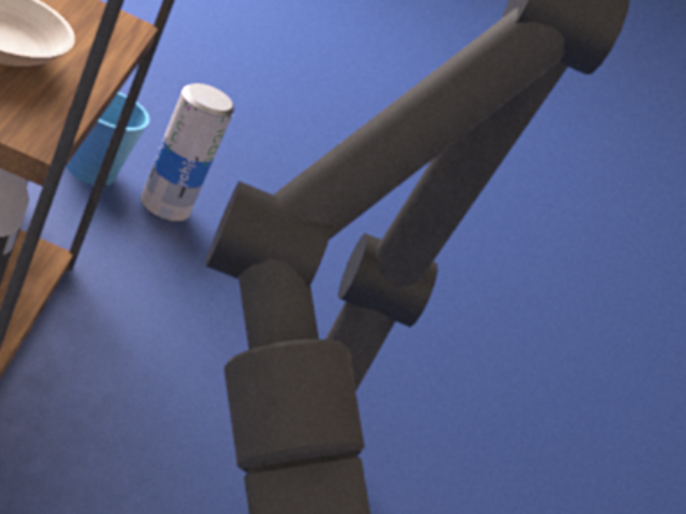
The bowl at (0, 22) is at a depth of 92.6 cm.
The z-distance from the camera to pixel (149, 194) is 128.7 cm.
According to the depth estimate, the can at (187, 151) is 125.2 cm from the camera.
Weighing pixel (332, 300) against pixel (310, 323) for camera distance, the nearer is pixel (310, 323).
